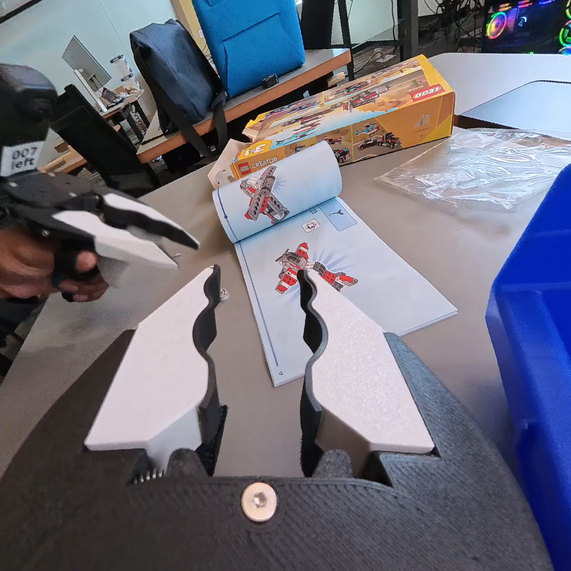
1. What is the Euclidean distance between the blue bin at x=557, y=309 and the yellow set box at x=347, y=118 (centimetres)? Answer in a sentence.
Measured point to point, the blue bin at x=557, y=309 and the yellow set box at x=347, y=118 are 32.3cm apart.
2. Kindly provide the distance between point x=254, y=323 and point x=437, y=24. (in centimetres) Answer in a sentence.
In the real scene, point x=254, y=323 and point x=437, y=24 are separated by 296.4cm, point to point.
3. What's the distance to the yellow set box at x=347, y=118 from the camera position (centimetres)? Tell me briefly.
The depth of the yellow set box at x=347, y=118 is 37.9cm.
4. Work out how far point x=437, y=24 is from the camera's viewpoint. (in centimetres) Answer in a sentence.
The distance between the camera and point x=437, y=24 comes out to 229.0cm.
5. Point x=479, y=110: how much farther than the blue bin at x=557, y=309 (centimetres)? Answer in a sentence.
How much farther point x=479, y=110 is than the blue bin at x=557, y=309 from the camera: 24.4cm.
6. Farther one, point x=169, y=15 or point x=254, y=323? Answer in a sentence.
As for point x=169, y=15 and point x=254, y=323, the farther away is point x=169, y=15.
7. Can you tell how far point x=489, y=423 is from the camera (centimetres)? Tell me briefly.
The distance between the lens and point x=489, y=423 is 14.9cm.
